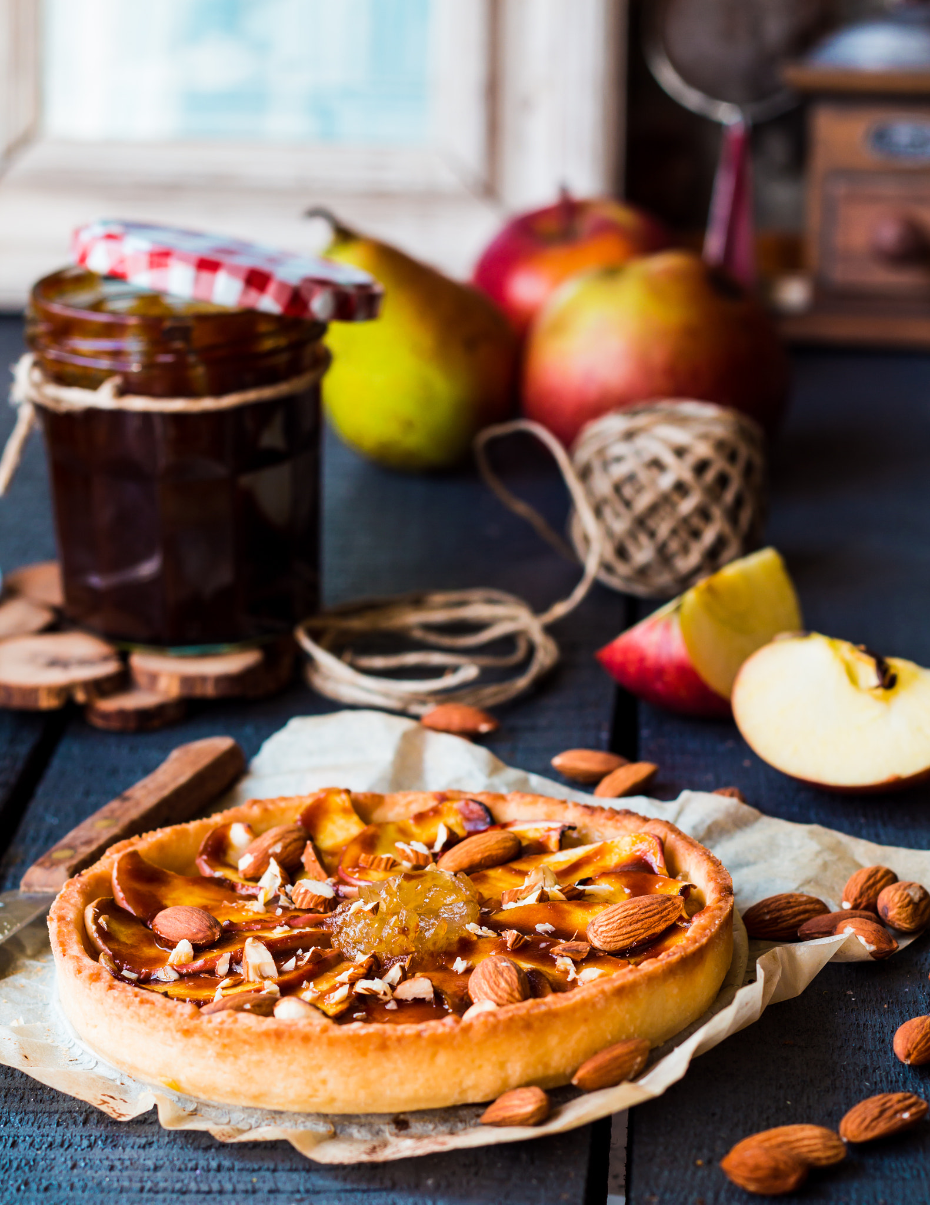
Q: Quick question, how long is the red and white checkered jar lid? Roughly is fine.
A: 8cm
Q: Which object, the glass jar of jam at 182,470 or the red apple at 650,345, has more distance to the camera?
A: The red apple
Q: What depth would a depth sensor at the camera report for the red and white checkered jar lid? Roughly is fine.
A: 54cm
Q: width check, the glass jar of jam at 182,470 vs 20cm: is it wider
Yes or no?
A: No
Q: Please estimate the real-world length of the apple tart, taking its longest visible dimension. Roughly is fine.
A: 14cm
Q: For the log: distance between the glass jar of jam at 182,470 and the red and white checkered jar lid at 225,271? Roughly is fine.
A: 6cm
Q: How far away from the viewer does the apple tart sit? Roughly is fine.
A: 44cm
